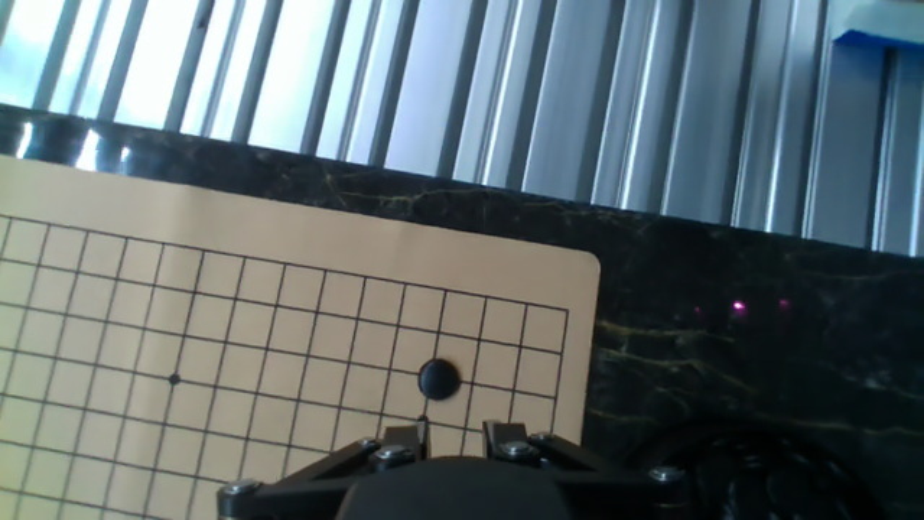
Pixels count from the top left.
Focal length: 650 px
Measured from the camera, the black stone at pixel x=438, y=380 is 0.35 m away.
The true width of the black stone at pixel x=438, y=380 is 0.02 m.
